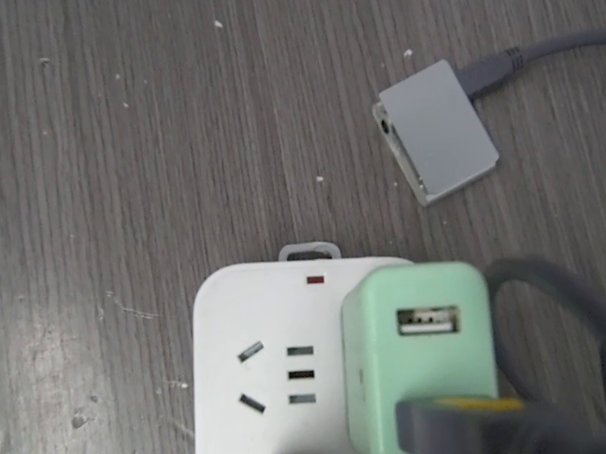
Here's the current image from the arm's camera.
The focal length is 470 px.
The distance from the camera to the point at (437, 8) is 18.9 centimetres.
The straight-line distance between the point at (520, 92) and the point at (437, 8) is 4.3 centimetres.
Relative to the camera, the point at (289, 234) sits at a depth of 16.7 centimetres.
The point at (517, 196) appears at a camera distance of 17.0 centimetres.
